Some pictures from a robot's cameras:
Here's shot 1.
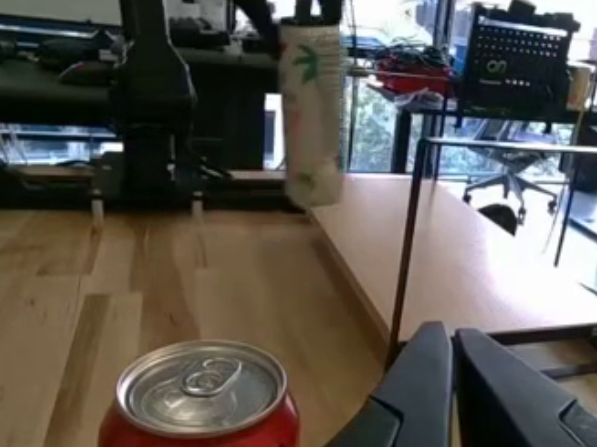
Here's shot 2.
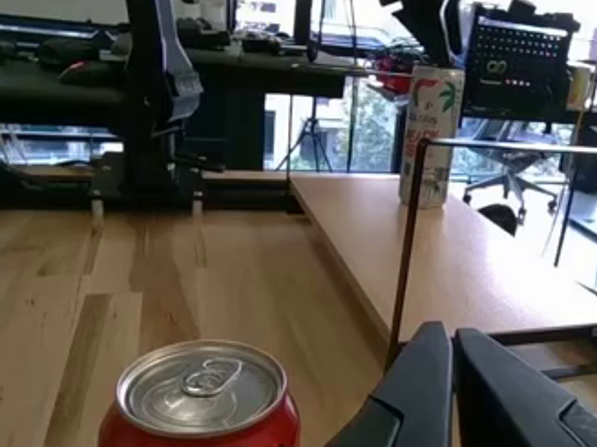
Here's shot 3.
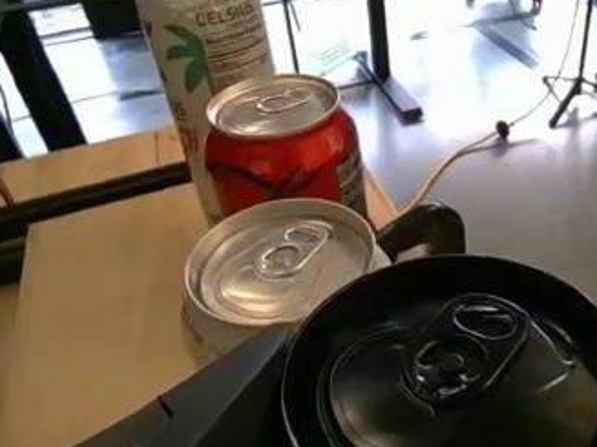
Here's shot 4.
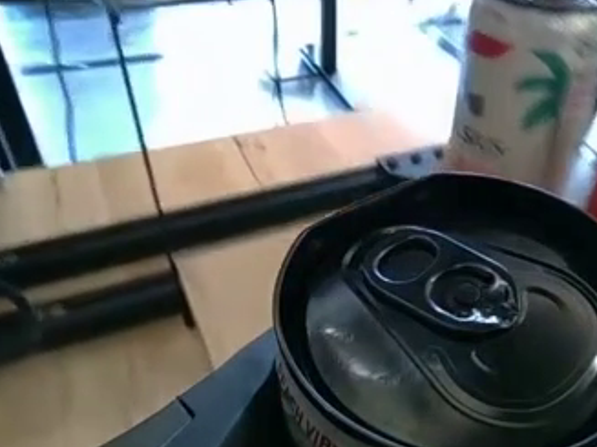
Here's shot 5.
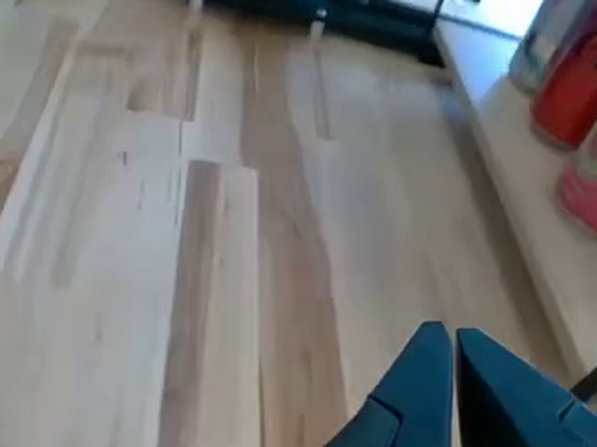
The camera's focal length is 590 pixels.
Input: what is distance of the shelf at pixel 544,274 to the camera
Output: 33.8 centimeters
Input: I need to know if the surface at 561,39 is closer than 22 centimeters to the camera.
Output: Nope
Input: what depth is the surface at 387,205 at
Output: 42.1 centimeters
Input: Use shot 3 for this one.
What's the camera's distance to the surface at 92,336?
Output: 33.9 centimeters
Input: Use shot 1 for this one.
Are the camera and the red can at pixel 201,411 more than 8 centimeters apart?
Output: Yep
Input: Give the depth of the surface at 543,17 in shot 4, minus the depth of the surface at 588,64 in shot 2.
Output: -233.7 centimeters
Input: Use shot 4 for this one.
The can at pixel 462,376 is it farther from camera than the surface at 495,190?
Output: Nope
